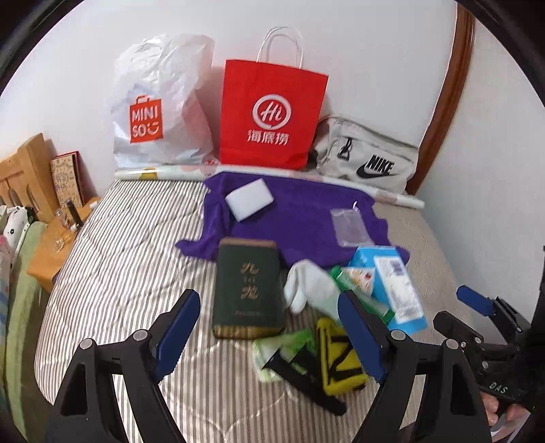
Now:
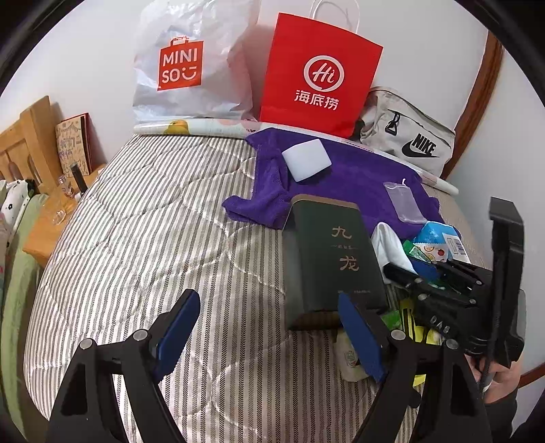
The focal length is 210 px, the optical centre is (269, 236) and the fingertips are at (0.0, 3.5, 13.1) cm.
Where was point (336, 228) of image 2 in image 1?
[246, 265]
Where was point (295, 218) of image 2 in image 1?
[217, 259]
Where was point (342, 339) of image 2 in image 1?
[253, 348]
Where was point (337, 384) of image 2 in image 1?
[255, 383]
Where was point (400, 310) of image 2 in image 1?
[314, 328]
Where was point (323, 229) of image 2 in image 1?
[236, 266]
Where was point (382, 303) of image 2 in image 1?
[279, 323]
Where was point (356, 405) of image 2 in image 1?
[273, 403]
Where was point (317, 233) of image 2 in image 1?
[230, 269]
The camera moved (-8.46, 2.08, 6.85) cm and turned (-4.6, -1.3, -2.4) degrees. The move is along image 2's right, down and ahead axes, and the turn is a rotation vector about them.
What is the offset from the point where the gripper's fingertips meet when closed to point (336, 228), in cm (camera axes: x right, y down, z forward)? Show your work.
Same point in image 1: (246, 265)
Lens distortion: small
With the camera's turn undone = (246, 265) rotated by (4.6, 1.3, 2.4) degrees = (250, 247)
Parallax in x = 250 - 336 = -86 px
Pixels from centre = 250 - 269 = -19 px
Depth = (focal length * move right - pixels from centre * move ahead) / parallax = (210 * (-8.46) - (-19) * 6.85) / (-86) = (-1776.6 - (-130.15)) / (-86) = -1646.45 / (-86) = 19.1 cm
Right of the camera: about 6.4 cm
Down from the camera: about -0.8 cm
Offset = (right, down, depth) - fingertips = (6.4, -0.8, 19.1) - (0.0, 3.5, 13.1) = (6.4, -4.3, 6.0) cm
Between the fingers? no
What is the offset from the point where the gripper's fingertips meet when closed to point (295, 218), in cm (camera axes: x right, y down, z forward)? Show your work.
Same point in image 1: (217, 259)
Lens distortion: small
With the camera's turn undone = (217, 259) rotated by (4.6, 1.3, 2.4) degrees = (222, 240)
Parallax in x = 222 - 295 = -73 px
Pixels from centre = 222 - 269 = -47 px
Depth = (focal length * move right - pixels from centre * move ahead) / parallax = (210 * (-8.46) - (-47) * 6.85) / (-73) = (-1776.6 - (-321.95)) / (-73) = -1454.65 / (-73) = 19.9 cm
Right of the camera = (x - centre x) * depth / focal length = (295 - 269) * 19.9 / 210 = 2.5 cm
Down from the camera = (y - centre y) * depth / focal length = (218 - 236) * 19.9 / 210 = -1.7 cm
Offset = (right, down, depth) - fingertips = (2.5, -1.7, 19.9) - (0.0, 3.5, 13.1) = (2.5, -5.2, 6.8) cm
Between the fingers? no
